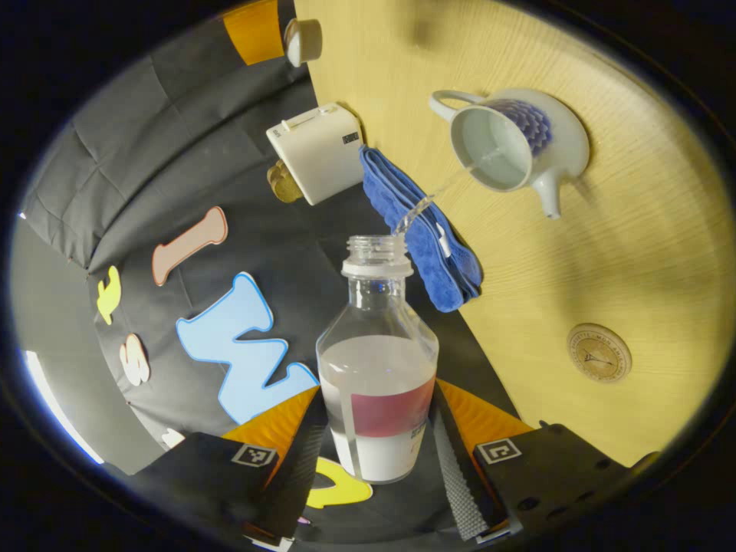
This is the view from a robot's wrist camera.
Operator: Less than 20 inches from the camera: is that where the point at x=287, y=163 is? Yes or no?
Robot: yes
Operator: Camera-to-point at x=443, y=154 range in inches?
Robot: around 10.9 inches
Operator: What's the depth of the folded blue cloth at x=420, y=222 in this frame in inches?
Robot: around 16.0 inches
Operator: Can you tell how far the white toaster at x=317, y=152 is from the camera in inches?
Robot: around 16.3 inches
Operator: Let me know the depth of the point at x=264, y=426. I need it in inches.
Robot: around 3.2 inches
Operator: is the point at x=384, y=271 nearer to camera compared to the point at x=218, y=218
Yes or no?
Robot: yes
Operator: Find the distance between the point at x=264, y=426 and the point at x=384, y=271. I need it in inches.
Robot: around 3.7 inches
Operator: Give an estimate of the distance between the folded blue cloth at x=420, y=222 and the point at x=254, y=313. I need it in inches.
Robot: around 16.7 inches
